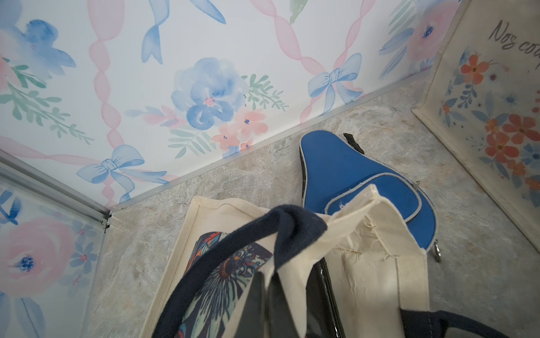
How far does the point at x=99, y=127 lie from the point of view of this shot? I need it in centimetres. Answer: 37.2 centimetres
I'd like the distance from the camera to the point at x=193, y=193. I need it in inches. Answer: 17.7 inches
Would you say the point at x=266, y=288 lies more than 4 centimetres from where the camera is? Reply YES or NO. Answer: YES
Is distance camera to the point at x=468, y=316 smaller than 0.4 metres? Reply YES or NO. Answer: YES
